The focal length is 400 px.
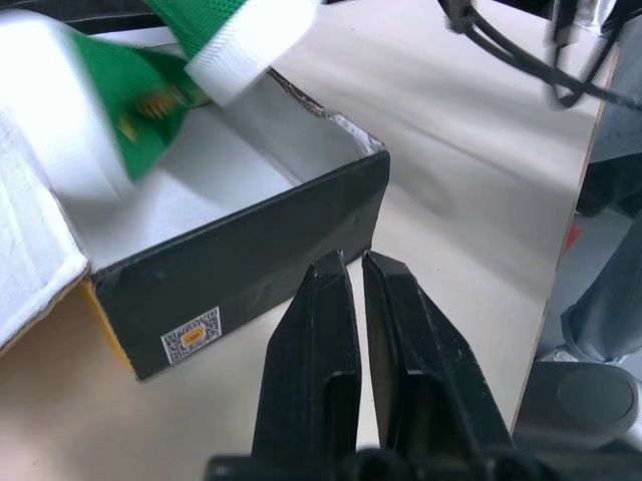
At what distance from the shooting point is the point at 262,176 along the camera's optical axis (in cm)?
24.4

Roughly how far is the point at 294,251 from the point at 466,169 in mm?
176

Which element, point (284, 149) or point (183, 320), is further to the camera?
point (284, 149)

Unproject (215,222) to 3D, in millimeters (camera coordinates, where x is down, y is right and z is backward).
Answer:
(-6, -36, -134)

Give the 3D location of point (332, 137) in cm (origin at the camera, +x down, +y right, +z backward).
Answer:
(-5.2, 0.6, -19.8)

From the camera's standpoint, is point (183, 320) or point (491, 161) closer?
point (183, 320)

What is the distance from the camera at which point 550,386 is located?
0.378m

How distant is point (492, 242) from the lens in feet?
0.788

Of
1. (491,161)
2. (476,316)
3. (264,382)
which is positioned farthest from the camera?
(491,161)

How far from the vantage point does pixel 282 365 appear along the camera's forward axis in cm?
6.4

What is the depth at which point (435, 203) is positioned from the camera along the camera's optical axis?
257mm

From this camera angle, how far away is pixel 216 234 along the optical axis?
0.135m

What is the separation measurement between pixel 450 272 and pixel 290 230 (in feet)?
0.349

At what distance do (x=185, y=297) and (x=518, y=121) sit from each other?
324mm

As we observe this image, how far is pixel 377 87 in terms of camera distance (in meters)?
0.355

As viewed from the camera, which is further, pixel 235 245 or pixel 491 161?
pixel 491 161

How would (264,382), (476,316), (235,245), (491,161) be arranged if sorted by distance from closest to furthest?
(264,382)
(235,245)
(476,316)
(491,161)

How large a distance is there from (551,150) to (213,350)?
30.1 cm

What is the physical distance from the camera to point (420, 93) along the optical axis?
0.356 metres

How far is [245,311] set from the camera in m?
0.177

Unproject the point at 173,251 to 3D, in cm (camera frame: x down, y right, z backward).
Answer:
(0.3, -4.7, -12.6)

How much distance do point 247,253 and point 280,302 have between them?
0.158ft
